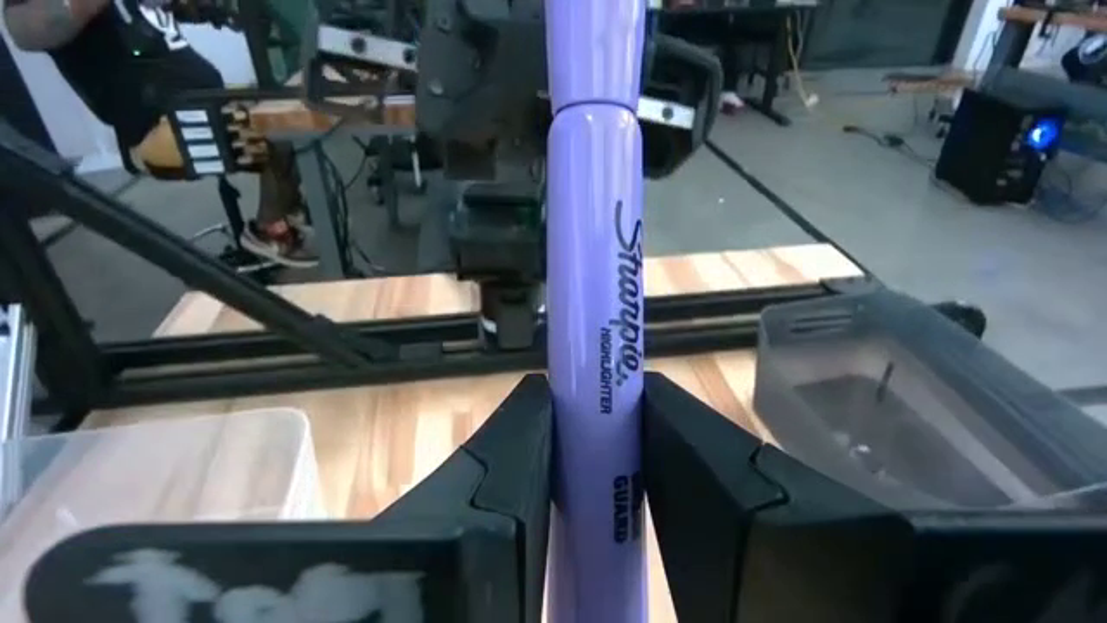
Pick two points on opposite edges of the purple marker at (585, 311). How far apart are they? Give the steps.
Physical span ≈ 1.6 cm
Endpoints: (547, 311), (642, 311)
Span in pixels = 642 - 547 = 95 px
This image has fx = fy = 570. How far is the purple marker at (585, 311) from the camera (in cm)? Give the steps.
Distance from the camera = focal length × physical span / span in pixels = 570 × 1.6 / 95 = 9.6 cm
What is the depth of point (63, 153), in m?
2.966
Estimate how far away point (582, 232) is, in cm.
9.3
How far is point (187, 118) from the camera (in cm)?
139.9
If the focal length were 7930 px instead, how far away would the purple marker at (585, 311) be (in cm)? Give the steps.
Distance from the camera = focal length × physical span / span in pixels = 7930 × 1.6 / 95 = 133.6 cm
